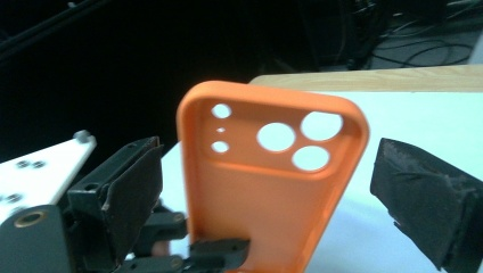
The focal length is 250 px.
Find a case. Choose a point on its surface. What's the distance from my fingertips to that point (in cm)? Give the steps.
Where the fingertips would meet: at (260, 150), depth ≈ 11.2 cm
Case: at (268, 188), depth ≈ 12.5 cm
Forward = object depth − fingertip depth = 12.5 − 11.2 = 1.3 cm
Right of the fingertips ≈ 0.5 cm
Down from the fingertips ≈ 2.0 cm
Straight-line distance = √(forward² + right² + down²) = √(1.3² + 0.5² + 2.0²) = 2.4 cm
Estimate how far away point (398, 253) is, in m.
0.215
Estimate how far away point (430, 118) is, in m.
0.305
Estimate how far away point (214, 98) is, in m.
0.096
